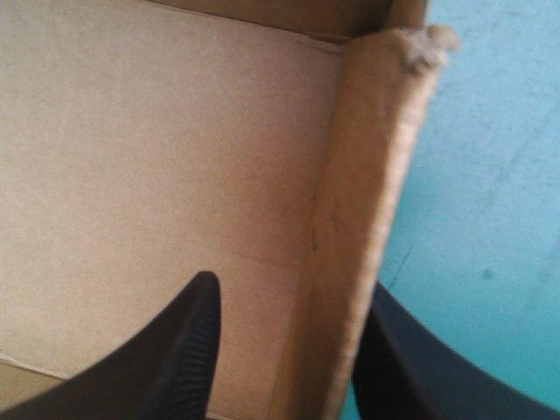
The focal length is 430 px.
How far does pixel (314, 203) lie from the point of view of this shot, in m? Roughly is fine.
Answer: ~0.17 m
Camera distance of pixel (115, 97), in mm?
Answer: ~176 mm
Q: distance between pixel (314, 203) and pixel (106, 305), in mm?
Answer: ~108 mm
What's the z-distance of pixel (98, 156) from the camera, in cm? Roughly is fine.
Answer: ~18 cm
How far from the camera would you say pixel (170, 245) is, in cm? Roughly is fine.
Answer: ~19 cm
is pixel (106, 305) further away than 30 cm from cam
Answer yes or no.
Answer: no
